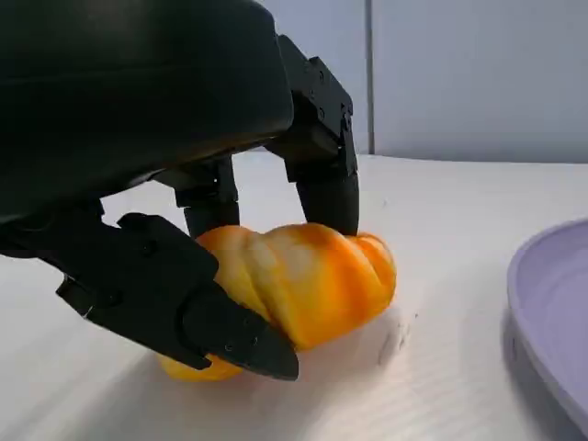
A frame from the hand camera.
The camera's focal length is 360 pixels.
true distance the spot at pixel (462, 351) to the spot at pixel (218, 412) - 11.2 cm
line length the spot at pixel (73, 415) to the spot at pixel (48, 392) - 2.3 cm
the spot at pixel (561, 19) depth - 34.2 cm
the spot at pixel (462, 351) distance to camera - 16.6 cm
measured distance the spot at pixel (336, 395) to the spot at pixel (194, 390) - 6.2 cm
the spot at pixel (336, 395) depth estimate - 14.9 cm
depth reading for the spot at pixel (218, 412) - 14.6 cm
